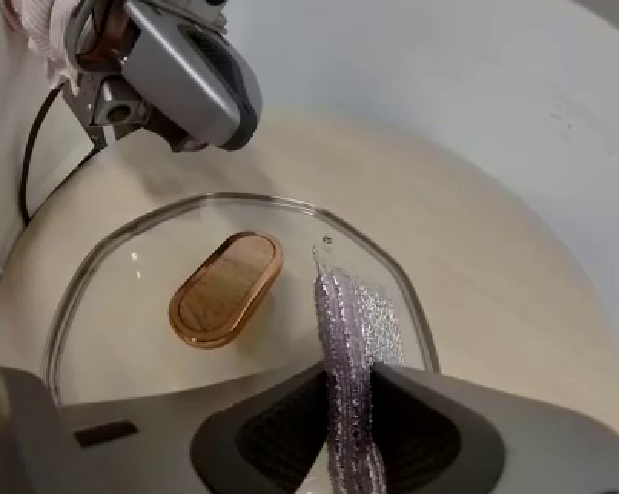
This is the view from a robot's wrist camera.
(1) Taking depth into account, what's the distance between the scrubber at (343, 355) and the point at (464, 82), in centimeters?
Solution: 79.9cm
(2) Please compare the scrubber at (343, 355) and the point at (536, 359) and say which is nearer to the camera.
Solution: the scrubber at (343, 355)
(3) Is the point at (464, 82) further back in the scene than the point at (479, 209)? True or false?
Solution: true
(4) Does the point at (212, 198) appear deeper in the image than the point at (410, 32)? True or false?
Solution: false
